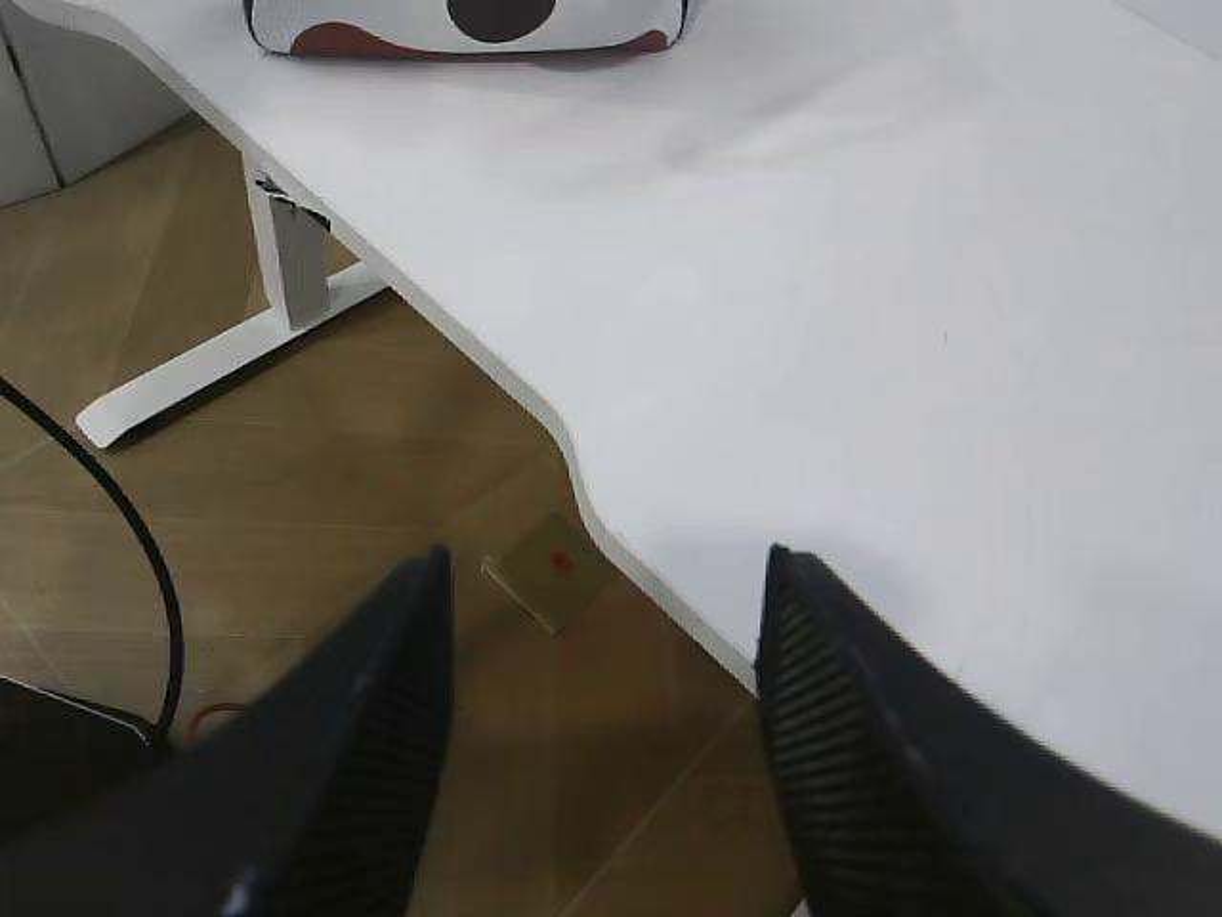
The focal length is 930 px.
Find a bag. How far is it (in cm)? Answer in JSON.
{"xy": [472, 37], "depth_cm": 48.3}
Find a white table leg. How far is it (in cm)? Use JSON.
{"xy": [308, 297], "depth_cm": 140.8}
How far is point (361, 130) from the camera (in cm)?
46.1
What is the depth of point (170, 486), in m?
1.245
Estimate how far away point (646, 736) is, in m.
1.141
